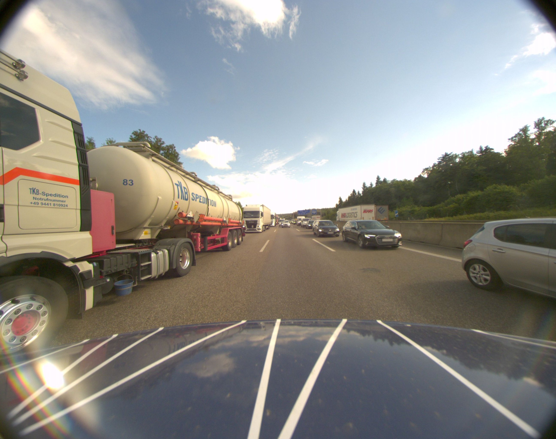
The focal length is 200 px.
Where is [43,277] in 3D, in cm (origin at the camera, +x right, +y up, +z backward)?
(-312, -74, -259)

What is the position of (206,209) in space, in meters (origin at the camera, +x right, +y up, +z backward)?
(-2.95, 0.48, -7.88)

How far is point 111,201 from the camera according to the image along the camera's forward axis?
13.9 ft

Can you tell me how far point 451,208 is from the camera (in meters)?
43.5

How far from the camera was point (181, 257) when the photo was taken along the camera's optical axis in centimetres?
590

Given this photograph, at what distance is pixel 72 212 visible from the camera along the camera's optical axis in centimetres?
275

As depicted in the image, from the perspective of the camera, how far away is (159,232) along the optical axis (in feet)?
18.0

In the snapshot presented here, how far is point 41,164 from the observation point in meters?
2.41

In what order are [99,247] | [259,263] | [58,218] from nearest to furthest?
1. [58,218]
2. [99,247]
3. [259,263]

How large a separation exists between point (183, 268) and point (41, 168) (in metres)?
4.08

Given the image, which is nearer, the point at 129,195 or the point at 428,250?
the point at 129,195

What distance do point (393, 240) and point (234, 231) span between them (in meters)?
8.98

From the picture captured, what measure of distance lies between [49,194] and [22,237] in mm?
585

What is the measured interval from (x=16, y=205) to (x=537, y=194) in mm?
47137

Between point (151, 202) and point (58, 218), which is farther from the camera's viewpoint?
point (151, 202)

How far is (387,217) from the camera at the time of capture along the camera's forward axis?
108 feet

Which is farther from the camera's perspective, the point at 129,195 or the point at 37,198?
the point at 129,195

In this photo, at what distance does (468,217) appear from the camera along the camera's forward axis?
31.4 m

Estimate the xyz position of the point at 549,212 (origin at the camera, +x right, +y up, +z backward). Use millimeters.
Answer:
(31215, 1118, -22577)

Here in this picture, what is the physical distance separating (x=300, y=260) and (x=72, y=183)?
6788 millimetres

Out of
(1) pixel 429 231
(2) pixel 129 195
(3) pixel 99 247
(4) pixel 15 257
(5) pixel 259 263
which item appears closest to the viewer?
(4) pixel 15 257

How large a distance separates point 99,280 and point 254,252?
7366mm

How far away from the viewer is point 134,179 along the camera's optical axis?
444 cm
